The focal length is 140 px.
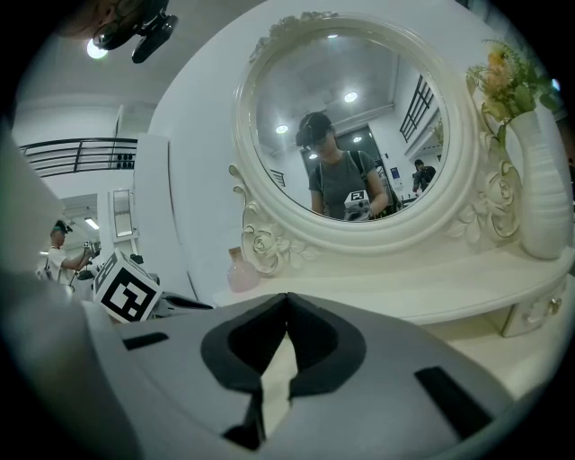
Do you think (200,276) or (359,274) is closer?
(359,274)

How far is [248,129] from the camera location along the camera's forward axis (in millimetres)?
319

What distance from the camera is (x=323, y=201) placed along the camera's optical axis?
10.42 inches

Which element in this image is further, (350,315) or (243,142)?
(243,142)

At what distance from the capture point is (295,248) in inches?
11.57

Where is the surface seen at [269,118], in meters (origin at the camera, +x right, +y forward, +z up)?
(-0.043, 0.306, 0.297)

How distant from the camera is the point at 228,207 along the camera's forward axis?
449mm

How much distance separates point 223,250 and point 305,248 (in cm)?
36.9

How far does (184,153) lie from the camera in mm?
613

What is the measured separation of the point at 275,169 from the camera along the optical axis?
314 mm

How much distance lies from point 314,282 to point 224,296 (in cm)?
21.6

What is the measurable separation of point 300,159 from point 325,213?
13.4 cm

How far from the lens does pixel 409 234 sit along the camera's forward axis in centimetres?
16.9

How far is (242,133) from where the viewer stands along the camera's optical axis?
1.029ft

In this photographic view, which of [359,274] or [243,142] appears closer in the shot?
[359,274]

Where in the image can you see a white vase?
[539, 199]

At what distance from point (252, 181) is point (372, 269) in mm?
315

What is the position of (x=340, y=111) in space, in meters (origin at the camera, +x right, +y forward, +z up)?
(0.115, 0.225, 0.247)
